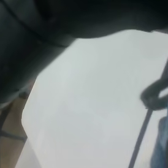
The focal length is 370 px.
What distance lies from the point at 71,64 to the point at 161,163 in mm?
631

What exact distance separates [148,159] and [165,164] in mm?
413

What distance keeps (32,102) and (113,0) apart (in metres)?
0.681

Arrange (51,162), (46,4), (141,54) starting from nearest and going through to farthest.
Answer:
(46,4) < (141,54) < (51,162)

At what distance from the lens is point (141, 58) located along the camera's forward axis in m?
0.561

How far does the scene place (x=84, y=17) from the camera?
0.641 feet

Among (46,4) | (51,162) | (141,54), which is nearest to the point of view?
(46,4)

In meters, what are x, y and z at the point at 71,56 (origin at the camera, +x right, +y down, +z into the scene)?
(-0.025, -0.055, 0.745)

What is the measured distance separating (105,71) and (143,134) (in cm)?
14.7

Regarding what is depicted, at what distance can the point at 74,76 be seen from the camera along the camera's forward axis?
719 millimetres

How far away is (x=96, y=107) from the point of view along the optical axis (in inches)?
25.01

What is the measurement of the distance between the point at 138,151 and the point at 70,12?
1.213 ft

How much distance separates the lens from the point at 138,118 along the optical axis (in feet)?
1.767

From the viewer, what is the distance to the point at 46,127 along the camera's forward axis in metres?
0.770

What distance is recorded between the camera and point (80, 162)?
25.22 inches

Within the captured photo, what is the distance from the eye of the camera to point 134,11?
0.200 meters

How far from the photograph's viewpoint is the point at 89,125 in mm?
642

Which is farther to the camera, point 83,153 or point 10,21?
point 83,153

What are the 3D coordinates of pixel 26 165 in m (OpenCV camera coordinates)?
(-0.255, 0.363, 1.669)

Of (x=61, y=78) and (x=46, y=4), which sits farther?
(x=61, y=78)

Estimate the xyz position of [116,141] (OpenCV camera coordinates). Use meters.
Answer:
(0.049, 0.087, 0.571)

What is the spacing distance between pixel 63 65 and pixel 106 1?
22.68 inches
